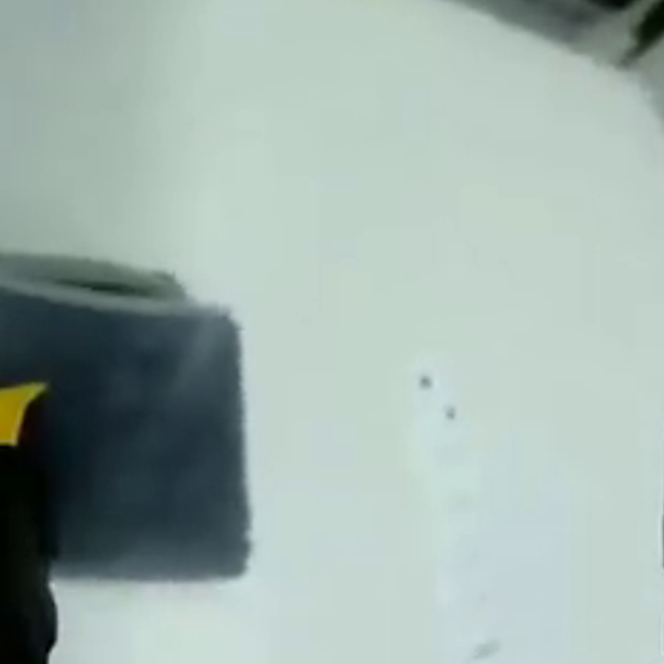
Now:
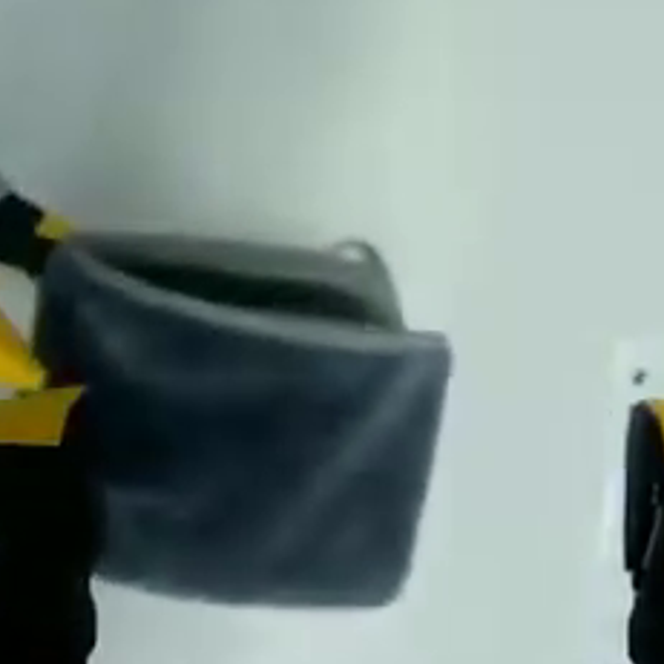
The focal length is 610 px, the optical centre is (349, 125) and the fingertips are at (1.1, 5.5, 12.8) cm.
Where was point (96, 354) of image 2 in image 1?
out of view
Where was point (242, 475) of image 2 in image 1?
[90, 451]
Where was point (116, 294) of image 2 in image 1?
out of view
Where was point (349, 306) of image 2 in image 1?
[164, 297]
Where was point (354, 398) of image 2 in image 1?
[180, 376]
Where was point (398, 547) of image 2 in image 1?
[239, 523]
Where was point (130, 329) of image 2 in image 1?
out of view
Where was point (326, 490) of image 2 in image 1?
[167, 466]
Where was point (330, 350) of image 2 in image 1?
[156, 329]
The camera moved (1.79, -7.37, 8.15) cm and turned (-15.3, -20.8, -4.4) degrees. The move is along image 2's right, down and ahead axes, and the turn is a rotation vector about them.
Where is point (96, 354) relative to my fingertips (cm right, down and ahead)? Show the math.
Match in image 1: out of view, so can't triangulate
Estimated depth: about 21.9 cm
Right of the camera: about -10.2 cm
Down from the camera: about 9.3 cm
Offset = (right, down, depth) - fingertips = (-10.2, 9.3, 21.9) - (1.1, 5.5, 12.8) = (-11.3, 3.8, 9.1) cm
Would the fingertips close on that exact spot? no
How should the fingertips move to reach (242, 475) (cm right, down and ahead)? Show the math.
Match in image 1: (90, 451)
Lens distortion: noticeable, but triangulation still works here
Corrected for the turn = (90, 451) rotated by (15.3, 20.8, 4.4) degrees = (324, 237)
Parallax in y = 237 - 475 = -238 px
Pixels from centre = 237 - 125 = 112 px
Depth = (focal length * move down - pixels from centre * move ahead) / parallax = (610 * (-7.37) - 112 * 8.15) / (-238) = (-4495.7 - 912.8) / (-238) = -5408.5 / (-238) = 22.7 cm
Right of the camera: about -4.6 cm
Down from the camera: about 15.0 cm
Offset = (right, down, depth) - fingertips = (-4.6, 15.0, 22.7) - (1.1, 5.5, 12.8) = (-5.7, 9.5, 9.9) cm
Would the fingertips close on that exact spot? no
